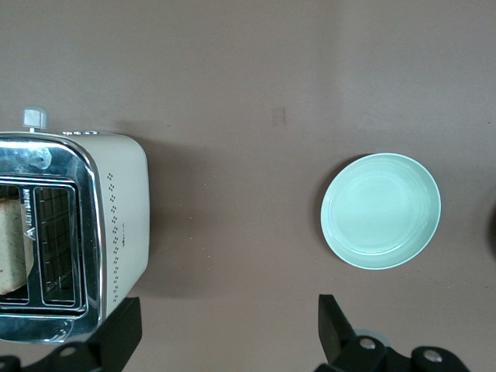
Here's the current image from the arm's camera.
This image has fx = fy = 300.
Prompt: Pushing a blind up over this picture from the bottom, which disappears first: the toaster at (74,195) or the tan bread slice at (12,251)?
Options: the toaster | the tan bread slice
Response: the tan bread slice

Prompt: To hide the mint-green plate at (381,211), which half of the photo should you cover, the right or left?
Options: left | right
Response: right

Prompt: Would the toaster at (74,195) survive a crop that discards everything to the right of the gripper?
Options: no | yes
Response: yes

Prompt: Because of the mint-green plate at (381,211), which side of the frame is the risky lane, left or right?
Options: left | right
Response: right

